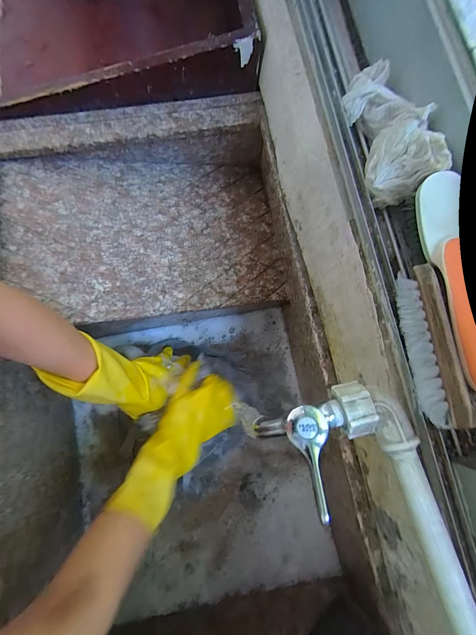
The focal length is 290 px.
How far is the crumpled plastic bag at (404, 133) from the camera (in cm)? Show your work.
Opposite edges: (369, 65), (410, 198)
Physical span ≈ 12.1 cm
Apparent span = sqrt((410 - 369)^2 + (198 - 65)^2) = 139 px
Distance from the camera = focal length * physical span / apparent span = 290 * 12.1 / 139 = 25.2 cm
